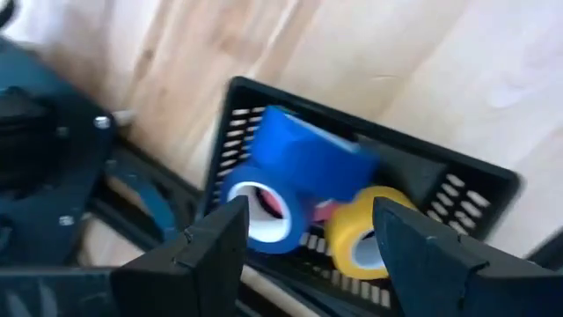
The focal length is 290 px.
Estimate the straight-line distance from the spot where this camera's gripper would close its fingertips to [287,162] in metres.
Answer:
0.033

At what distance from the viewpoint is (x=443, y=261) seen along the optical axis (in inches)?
2.52

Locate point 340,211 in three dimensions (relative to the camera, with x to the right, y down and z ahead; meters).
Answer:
(0.036, 0.031, 0.177)

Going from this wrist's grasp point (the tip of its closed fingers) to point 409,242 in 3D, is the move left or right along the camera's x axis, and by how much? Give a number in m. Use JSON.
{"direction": "right", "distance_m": 0.025}

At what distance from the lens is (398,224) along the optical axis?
0.083 metres

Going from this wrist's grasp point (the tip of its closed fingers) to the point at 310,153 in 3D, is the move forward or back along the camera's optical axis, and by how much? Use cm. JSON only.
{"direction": "forward", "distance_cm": 2.3}

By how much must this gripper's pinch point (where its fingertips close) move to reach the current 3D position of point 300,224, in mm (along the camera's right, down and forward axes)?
(-1, 17, 51)

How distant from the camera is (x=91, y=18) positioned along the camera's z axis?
0.714 feet

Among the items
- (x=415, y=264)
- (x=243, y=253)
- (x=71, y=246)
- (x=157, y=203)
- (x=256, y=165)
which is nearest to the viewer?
(x=415, y=264)

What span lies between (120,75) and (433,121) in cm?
23.7

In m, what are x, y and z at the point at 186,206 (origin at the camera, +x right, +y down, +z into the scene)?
(-0.074, 0.035, 0.217)

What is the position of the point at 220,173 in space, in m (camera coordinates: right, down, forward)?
(-0.038, 0.007, 0.170)

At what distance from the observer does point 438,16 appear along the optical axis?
169 millimetres

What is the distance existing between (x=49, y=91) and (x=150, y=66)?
8.2 centimetres

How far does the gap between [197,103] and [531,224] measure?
0.252m

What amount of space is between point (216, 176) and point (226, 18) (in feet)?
0.364

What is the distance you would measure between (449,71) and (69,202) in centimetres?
31.5

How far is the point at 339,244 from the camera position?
173 mm

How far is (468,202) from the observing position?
6.45 inches

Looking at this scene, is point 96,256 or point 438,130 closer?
point 438,130

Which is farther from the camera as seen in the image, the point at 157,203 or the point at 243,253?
the point at 157,203

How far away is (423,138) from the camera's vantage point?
0.625 ft

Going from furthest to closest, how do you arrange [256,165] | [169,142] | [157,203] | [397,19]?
[169,142], [157,203], [397,19], [256,165]

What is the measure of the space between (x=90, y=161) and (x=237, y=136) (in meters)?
0.144

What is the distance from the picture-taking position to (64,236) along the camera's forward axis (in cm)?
26.6

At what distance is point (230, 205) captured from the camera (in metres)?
0.093

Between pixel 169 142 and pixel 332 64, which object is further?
pixel 169 142
